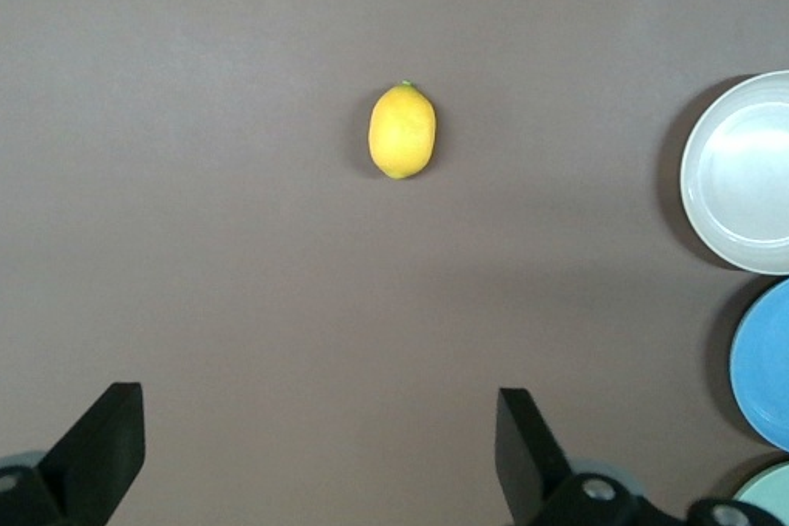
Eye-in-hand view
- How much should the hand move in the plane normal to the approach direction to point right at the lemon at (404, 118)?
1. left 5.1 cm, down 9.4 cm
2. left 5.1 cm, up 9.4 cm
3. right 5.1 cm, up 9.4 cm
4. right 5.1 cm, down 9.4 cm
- 3.
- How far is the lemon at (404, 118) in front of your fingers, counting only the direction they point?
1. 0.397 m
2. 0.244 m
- 1.
